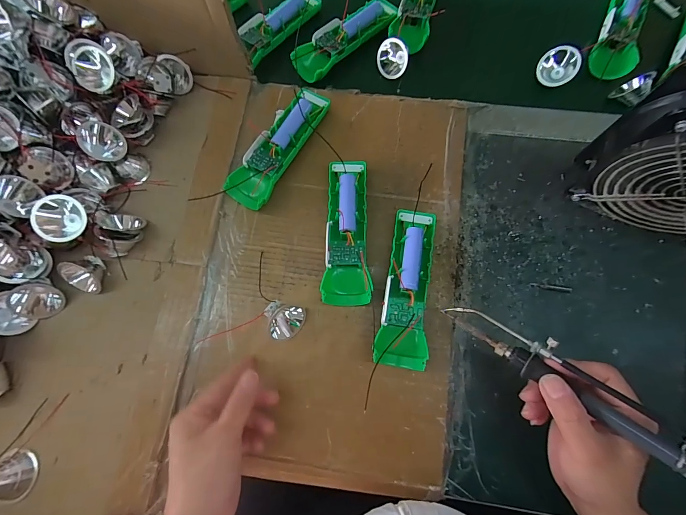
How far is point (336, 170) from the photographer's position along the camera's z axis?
36.0 cm

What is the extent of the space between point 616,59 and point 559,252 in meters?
0.22

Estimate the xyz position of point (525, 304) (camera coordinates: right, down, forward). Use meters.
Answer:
(0.190, 0.049, 0.338)

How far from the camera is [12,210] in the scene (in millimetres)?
317

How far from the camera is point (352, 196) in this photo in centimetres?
34.1

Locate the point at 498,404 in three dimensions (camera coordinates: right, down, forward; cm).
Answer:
(15.3, 14.4, 31.8)

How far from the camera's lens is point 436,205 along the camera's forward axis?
1.180 feet

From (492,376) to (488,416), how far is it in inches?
1.50

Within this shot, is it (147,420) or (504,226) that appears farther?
(504,226)

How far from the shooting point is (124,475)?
0.29 metres

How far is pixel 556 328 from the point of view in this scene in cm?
33.0

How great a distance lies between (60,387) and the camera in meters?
0.32

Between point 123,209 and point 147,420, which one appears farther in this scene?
point 123,209

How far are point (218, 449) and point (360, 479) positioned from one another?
13.8cm

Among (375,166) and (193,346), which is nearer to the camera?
(193,346)

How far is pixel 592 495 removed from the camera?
0.749ft

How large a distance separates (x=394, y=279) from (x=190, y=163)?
0.888 ft

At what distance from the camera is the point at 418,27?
1.306 ft

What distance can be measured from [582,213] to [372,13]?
1.107 feet

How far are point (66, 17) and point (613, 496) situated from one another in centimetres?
62.7

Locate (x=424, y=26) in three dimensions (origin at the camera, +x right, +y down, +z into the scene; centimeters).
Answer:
(9.9, -28.1, 39.3)
